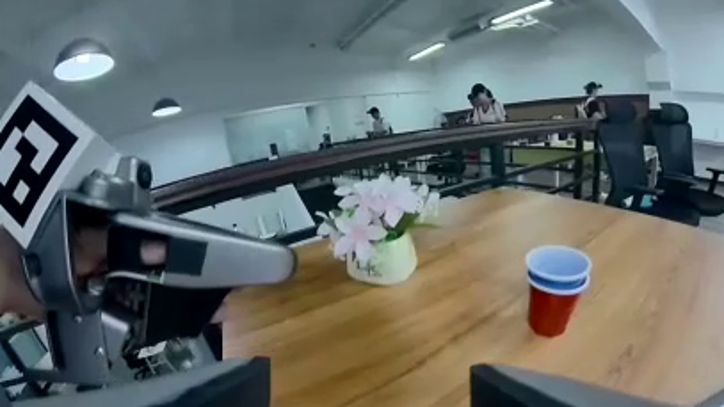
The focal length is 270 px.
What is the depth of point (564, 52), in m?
3.88
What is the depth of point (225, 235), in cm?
13.7
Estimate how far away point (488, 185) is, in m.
1.14
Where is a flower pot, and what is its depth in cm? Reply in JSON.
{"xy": [390, 265], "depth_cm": 44.4}
